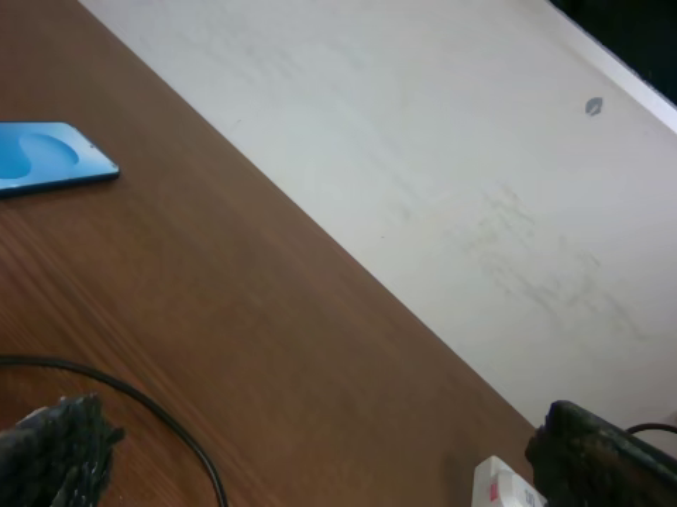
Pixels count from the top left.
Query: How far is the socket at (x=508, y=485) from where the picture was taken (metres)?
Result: 0.366
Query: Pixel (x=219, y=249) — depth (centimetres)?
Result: 44.9
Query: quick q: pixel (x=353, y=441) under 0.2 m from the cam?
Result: Nope.
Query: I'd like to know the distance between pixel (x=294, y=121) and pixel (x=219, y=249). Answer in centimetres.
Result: 26.5
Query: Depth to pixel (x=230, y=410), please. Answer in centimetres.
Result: 31.2
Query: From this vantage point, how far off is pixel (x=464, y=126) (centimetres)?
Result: 57.0
